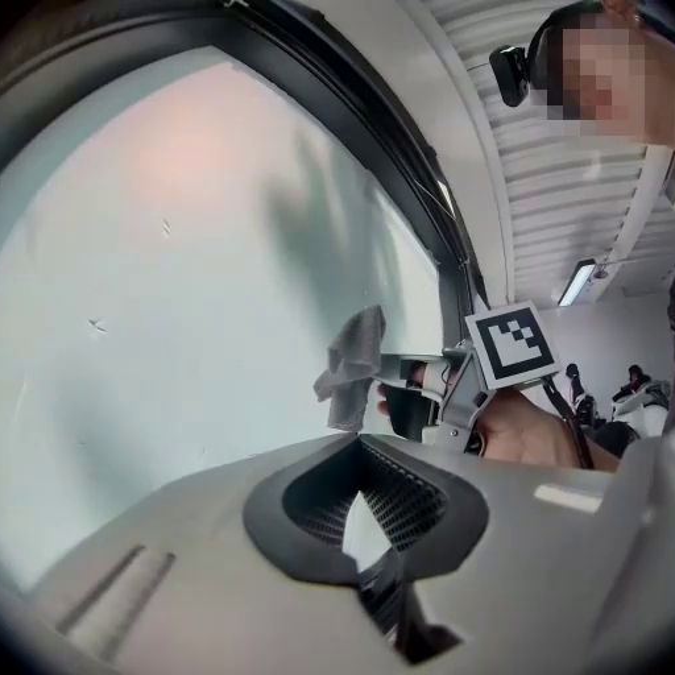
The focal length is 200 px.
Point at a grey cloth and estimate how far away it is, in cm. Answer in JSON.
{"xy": [357, 348], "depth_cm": 17.6}
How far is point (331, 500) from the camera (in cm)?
7.7
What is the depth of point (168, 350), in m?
0.104
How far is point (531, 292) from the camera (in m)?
2.512
